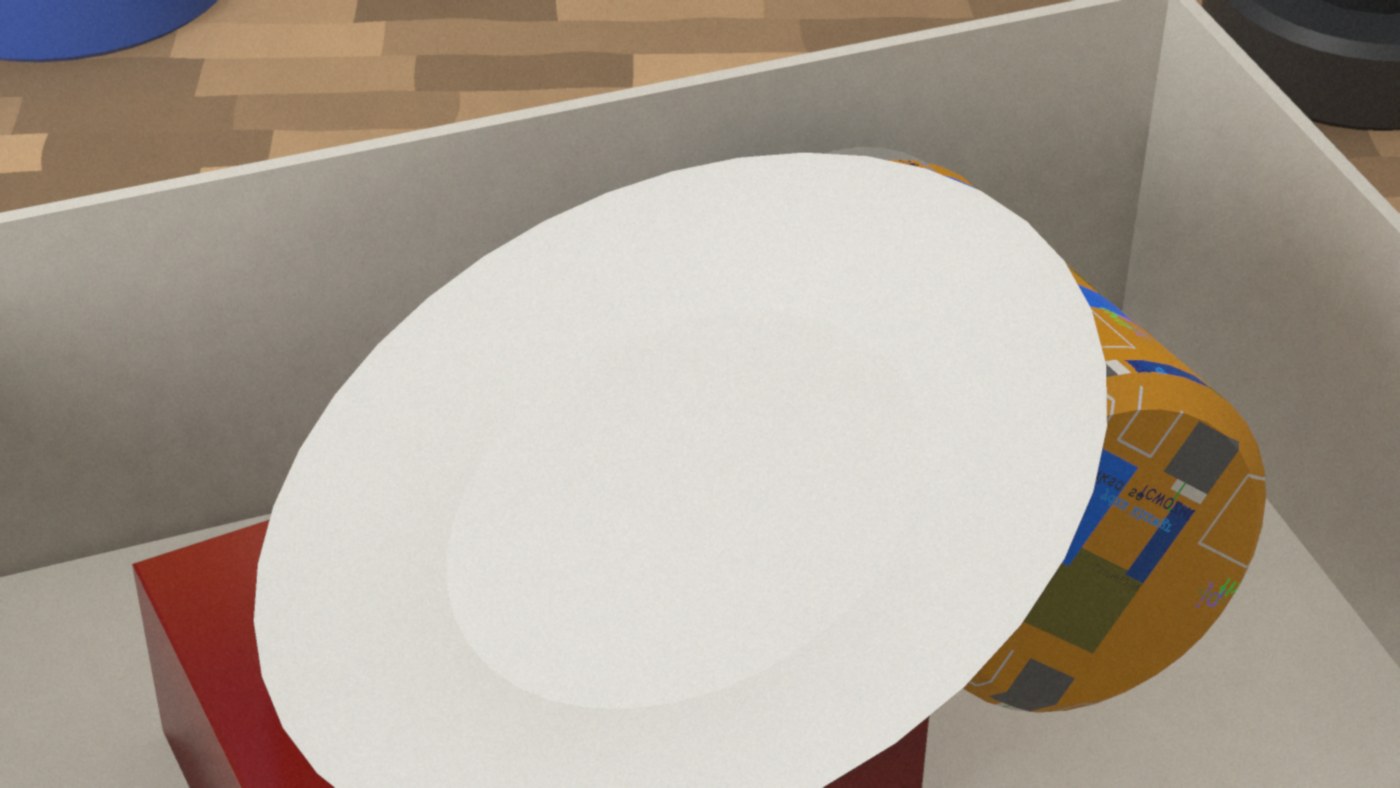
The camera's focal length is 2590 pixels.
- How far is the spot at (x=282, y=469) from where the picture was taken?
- Around 0.725 metres.
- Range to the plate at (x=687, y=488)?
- Around 0.585 metres.
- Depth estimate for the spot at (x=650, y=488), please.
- Around 0.589 metres.
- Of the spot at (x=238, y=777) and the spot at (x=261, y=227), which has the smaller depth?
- The spot at (x=238, y=777).
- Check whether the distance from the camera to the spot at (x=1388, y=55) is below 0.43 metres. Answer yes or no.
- No.
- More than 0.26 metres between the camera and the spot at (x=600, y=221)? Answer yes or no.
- Yes.
